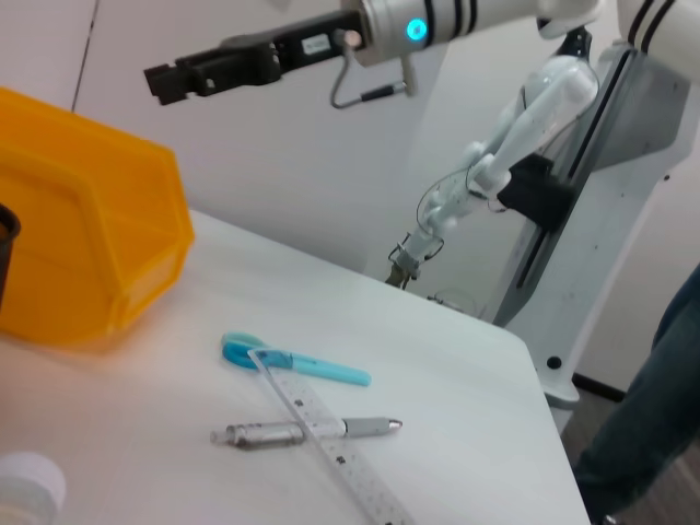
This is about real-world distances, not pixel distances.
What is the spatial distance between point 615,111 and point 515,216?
0.53 meters

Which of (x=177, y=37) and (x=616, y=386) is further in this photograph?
(x=616, y=386)

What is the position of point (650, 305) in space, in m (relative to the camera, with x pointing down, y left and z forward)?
(0.164, -1.252, 2.740)

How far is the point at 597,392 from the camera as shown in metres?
2.87

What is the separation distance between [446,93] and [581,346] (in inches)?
38.54

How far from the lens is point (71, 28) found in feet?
2.41

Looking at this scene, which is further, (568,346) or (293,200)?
(568,346)

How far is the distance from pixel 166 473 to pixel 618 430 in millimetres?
1340

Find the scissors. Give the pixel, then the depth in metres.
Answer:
[290, 361], 0.503 metres

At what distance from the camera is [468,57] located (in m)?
2.32

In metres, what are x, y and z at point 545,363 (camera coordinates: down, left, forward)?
(0.304, -0.625, 2.068)

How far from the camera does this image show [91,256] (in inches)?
15.30

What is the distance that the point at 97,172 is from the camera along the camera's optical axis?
1.609 ft

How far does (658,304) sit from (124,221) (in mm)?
2671

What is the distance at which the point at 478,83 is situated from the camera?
234.4 centimetres

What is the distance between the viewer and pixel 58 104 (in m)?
0.77

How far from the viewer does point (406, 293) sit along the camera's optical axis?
2.557 feet

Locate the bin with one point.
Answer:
(77, 252)

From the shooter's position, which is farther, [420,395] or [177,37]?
[177,37]
